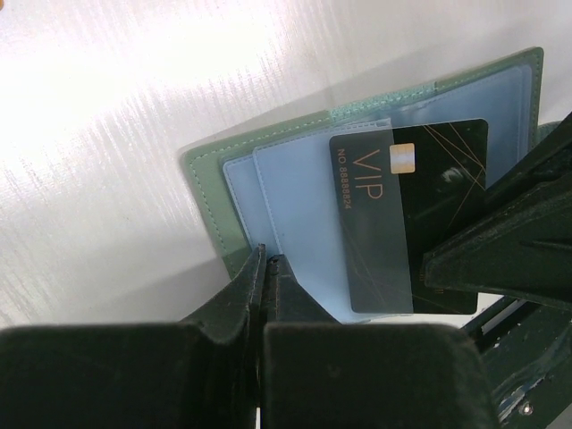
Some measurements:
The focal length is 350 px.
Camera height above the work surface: 14.1 cm
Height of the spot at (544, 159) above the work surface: 6.7 cm
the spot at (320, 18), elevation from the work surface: 0.0 cm
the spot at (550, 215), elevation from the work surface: 7.8 cm
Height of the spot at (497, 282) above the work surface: 6.5 cm
